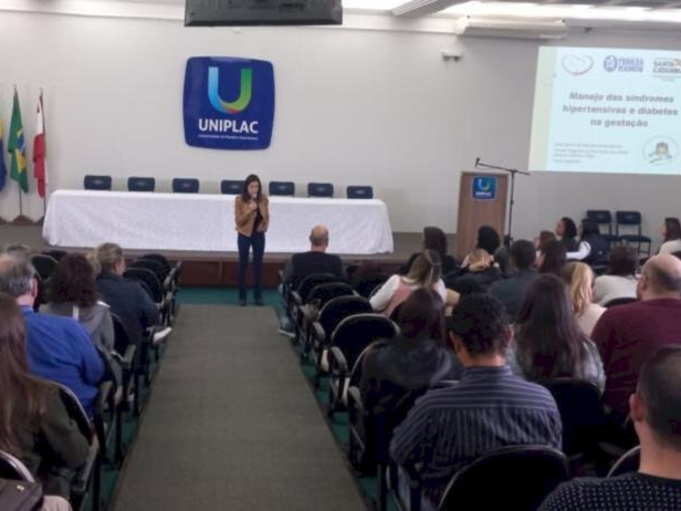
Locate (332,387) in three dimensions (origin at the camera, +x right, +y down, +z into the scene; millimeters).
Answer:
(-49, 766, 5020)

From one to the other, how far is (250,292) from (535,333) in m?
6.66

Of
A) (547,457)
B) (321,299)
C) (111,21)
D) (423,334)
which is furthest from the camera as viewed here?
(111,21)

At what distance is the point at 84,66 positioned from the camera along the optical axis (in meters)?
12.4

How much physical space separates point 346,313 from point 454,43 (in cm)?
863

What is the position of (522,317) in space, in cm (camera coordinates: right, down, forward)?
(77, 26, 370)

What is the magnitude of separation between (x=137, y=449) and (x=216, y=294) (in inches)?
204

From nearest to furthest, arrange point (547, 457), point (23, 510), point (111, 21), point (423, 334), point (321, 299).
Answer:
1. point (23, 510)
2. point (547, 457)
3. point (423, 334)
4. point (321, 299)
5. point (111, 21)

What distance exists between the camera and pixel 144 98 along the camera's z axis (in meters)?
12.6

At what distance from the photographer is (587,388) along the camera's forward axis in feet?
11.1

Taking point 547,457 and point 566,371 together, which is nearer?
point 547,457

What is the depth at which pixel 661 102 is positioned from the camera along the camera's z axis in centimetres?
1347

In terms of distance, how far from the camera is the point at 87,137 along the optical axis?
41.2ft

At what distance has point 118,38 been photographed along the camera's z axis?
40.6 feet

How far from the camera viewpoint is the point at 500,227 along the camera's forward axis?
37.6ft

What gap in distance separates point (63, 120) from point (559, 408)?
10.6 meters

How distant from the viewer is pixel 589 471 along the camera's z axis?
372 cm

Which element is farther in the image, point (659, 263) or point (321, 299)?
point (321, 299)

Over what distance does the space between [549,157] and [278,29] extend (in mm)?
4624

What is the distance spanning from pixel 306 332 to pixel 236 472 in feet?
6.79

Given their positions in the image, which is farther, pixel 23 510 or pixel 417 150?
pixel 417 150

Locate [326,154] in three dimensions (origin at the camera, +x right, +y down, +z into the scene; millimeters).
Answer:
(-214, -1541, 13194)

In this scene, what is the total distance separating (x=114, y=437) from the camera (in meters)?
4.72
